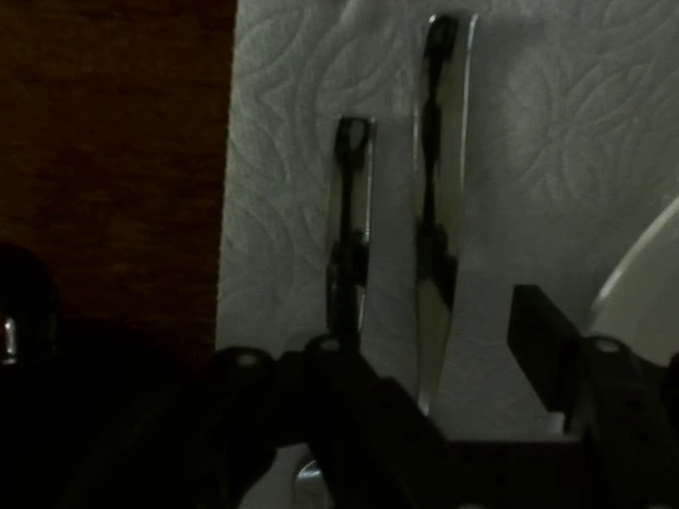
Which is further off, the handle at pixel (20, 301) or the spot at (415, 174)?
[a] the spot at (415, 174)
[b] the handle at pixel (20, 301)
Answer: a
